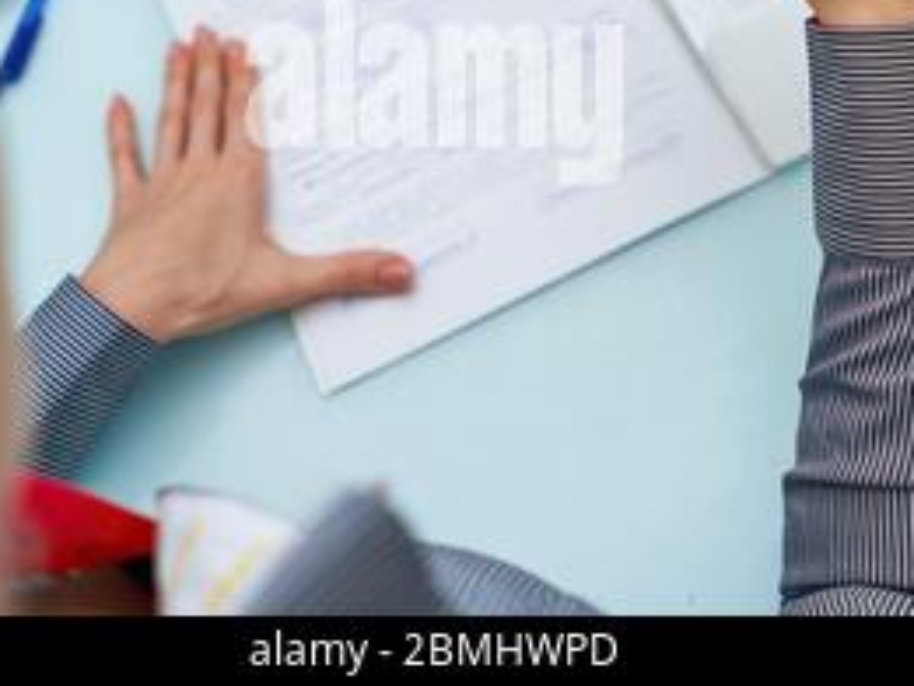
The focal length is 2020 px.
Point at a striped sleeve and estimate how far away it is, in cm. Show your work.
Pixel: (901, 344)
Edges: (894, 29), (901, 610)
Apparent size = √((901 - 894)² + (610 - 29)²) = 581 px
Physical size ≈ 20.2 cm
Distance from the camera = focal length × physical size / apparent size = 2020 × 20.2 / 581 = 70.2 cm
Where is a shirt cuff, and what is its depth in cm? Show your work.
Pixel: (894, 138)
Edges: (894, 257), (898, 29)
Apparent size = √((898 - 894)² + (257 - 29)²) = 228 px
Physical size ≈ 7.9 cm
Distance from the camera = focal length × physical size / apparent size = 2020 × 7.9 / 228 = 70.0 cm
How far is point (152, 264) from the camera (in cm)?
82.9
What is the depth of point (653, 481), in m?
0.797
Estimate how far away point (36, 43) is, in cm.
91.0
